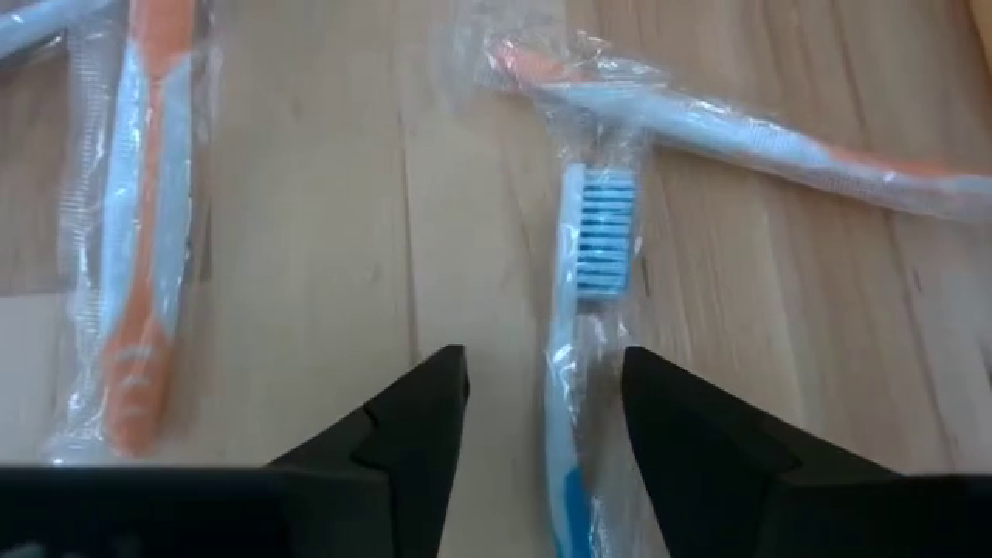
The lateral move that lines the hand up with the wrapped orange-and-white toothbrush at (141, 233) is 70 millimetres to the left.
